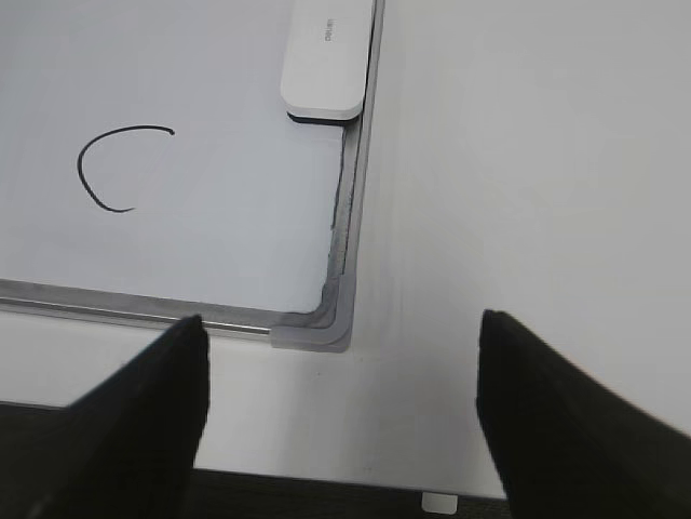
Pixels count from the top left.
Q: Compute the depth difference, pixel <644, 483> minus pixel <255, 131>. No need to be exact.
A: -326 mm.
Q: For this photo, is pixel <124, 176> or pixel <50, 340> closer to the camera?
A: Pixel <50, 340>.
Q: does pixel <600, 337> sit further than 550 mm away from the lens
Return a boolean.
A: False
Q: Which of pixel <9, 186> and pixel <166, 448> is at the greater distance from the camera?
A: Pixel <9, 186>.
